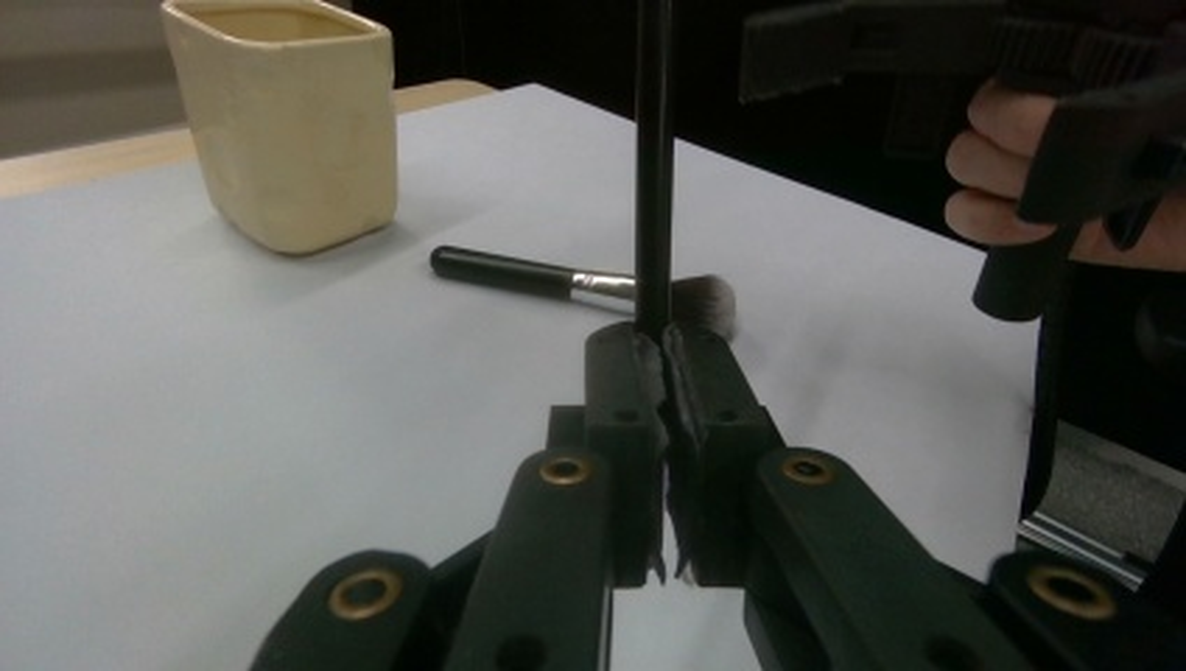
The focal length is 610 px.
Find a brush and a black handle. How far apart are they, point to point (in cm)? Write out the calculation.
Brush: at (703, 294), depth ≈ 31.4 cm
Black handle: at (532, 278), depth ≈ 32.3 cm
Gap across the image ≈ 8.9 cm
Depth gap = 32.3 - 31.4 = 0.9 cm
Total distance = √(gap across the image² + depth gap²) = √(8.9² + 0.9²) = 8.9 cm
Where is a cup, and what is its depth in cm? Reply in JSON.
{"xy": [281, 62], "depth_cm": 26.0}
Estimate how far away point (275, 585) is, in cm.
18.7
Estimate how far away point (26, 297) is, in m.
0.269
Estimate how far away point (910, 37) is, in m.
0.183
